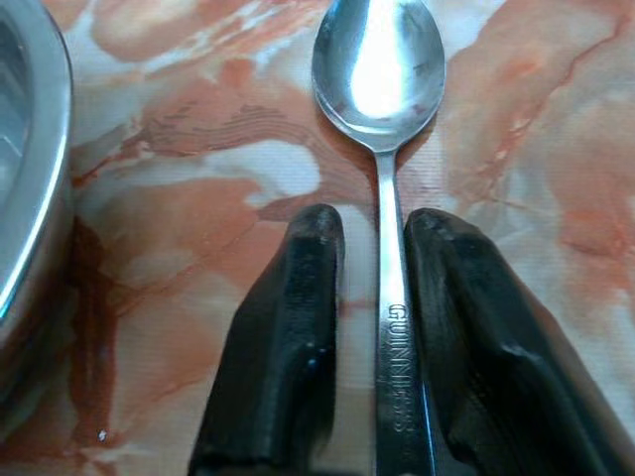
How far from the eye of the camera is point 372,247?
101 mm

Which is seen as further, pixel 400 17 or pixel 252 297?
pixel 400 17

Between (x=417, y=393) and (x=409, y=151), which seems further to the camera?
(x=409, y=151)

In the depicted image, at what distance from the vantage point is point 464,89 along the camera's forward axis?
121 mm

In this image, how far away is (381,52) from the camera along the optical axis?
0.363ft

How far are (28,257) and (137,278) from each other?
1.57 inches

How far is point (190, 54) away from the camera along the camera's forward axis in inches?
5.26

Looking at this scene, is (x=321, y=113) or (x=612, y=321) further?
(x=321, y=113)

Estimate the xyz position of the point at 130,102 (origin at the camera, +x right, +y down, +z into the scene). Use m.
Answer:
(-0.059, -0.042, 0.127)

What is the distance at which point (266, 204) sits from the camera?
0.11 metres

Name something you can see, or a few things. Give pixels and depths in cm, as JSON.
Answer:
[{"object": "spoon", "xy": [378, 89], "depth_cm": 10.9}]

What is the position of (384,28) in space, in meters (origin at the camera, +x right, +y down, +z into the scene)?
(0.019, -0.057, 0.112)

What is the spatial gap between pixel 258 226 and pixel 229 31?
73 mm

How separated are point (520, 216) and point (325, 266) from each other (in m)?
0.06

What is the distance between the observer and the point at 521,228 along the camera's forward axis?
104 millimetres

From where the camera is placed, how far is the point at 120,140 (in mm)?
122

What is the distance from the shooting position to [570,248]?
0.10 metres
